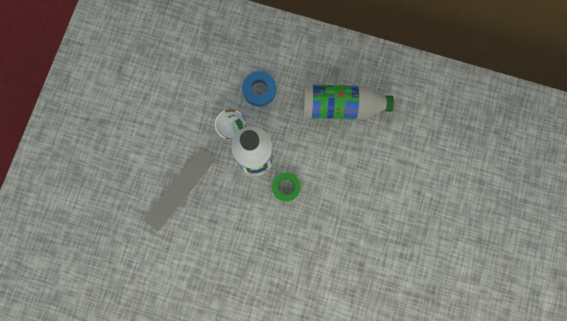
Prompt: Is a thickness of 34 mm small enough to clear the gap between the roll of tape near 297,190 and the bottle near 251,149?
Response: no

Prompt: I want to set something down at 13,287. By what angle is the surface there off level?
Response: 0°

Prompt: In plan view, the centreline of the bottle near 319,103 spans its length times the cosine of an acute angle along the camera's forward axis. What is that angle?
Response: 90°

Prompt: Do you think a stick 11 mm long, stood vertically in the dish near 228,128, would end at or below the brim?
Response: yes

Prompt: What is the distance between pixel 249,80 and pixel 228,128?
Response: 101 mm

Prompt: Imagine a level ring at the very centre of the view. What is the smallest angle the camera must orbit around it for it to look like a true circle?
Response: 10°

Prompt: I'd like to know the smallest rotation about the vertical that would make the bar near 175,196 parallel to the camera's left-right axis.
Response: 53°

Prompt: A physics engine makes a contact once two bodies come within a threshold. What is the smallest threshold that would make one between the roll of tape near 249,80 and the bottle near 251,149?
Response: 70 mm

